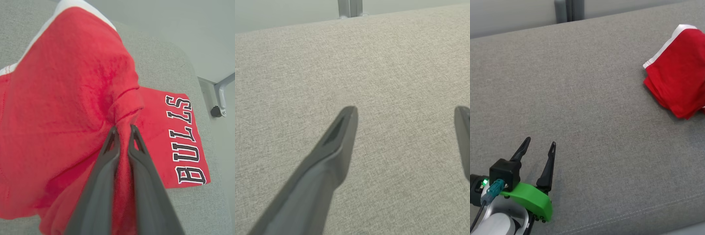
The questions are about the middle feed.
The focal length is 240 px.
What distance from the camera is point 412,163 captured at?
0.203 m

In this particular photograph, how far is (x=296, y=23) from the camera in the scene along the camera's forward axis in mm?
687

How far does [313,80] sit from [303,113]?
53 millimetres

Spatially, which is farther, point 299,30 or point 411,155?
point 299,30

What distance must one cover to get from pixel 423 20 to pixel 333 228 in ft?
1.186

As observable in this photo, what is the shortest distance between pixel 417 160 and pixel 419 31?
0.788 feet

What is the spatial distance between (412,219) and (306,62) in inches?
8.59

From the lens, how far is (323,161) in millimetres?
80

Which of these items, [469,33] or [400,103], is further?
[469,33]

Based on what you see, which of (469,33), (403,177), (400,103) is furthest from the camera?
(469,33)

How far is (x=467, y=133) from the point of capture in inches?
3.28

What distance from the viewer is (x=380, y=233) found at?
0.563 ft

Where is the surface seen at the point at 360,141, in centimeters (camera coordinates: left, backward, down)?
(-0.7, -22.0, 2.2)

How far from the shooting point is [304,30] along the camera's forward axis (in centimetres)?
38.7

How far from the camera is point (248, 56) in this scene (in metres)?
0.330

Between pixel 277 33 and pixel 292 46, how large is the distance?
65 mm

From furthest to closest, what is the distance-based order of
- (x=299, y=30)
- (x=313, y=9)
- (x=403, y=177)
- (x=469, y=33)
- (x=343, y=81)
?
(x=313, y=9) → (x=299, y=30) → (x=469, y=33) → (x=343, y=81) → (x=403, y=177)

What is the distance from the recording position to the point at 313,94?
265 mm

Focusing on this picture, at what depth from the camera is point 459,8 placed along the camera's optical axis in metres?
0.454

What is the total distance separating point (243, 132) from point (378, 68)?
0.512ft

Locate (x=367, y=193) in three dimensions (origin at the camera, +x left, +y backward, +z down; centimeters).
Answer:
(-1.2, -18.9, 5.8)

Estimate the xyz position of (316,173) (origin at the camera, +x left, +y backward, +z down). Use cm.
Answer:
(1.0, -7.7, 1.7)

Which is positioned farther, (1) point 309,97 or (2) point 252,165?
(1) point 309,97
